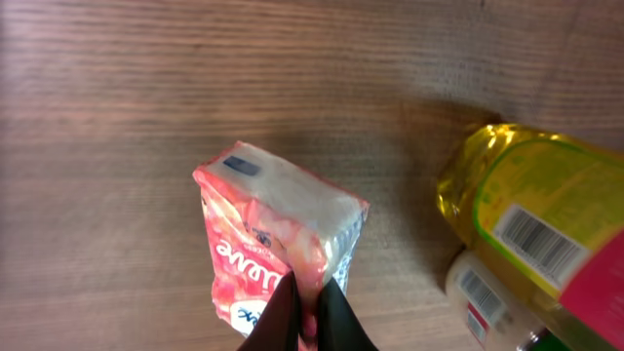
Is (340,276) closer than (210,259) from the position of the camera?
Yes

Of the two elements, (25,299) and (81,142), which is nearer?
(81,142)

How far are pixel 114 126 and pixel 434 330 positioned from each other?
233 mm

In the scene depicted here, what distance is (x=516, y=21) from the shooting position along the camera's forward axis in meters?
0.14

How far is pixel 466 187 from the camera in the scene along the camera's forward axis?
149mm

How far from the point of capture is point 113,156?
0.434 ft

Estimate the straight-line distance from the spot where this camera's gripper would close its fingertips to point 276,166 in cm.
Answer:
3.9

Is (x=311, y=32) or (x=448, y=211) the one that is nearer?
(x=311, y=32)

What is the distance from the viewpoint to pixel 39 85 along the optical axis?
0.12 metres

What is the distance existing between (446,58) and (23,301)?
0.23m

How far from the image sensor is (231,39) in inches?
4.82

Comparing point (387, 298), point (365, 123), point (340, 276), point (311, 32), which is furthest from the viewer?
point (387, 298)

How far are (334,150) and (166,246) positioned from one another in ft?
0.31

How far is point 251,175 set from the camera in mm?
97

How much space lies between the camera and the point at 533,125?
6.43 inches

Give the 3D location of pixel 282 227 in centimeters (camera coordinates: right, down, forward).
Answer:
(-0.7, 1.4, 8.4)

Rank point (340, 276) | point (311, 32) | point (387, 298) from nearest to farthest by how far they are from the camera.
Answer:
point (340, 276), point (311, 32), point (387, 298)

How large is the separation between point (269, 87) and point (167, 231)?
0.276 feet

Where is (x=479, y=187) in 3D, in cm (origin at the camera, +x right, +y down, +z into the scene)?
(7.7, 0.6, 14.1)

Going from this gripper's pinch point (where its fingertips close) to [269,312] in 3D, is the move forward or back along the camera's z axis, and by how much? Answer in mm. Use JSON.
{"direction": "back", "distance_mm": 26}

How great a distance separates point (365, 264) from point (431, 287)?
0.05 m

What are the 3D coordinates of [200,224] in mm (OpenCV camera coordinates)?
(-53, 24, 153)

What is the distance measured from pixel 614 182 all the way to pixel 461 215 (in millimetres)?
58

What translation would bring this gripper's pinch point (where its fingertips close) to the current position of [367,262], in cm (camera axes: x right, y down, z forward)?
(3.4, 1.6, 8.8)

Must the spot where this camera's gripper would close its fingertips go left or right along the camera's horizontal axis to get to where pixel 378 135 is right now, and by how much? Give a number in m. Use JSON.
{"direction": "right", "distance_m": 0.033}

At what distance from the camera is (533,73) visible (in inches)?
5.94

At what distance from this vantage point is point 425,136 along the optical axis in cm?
15.5
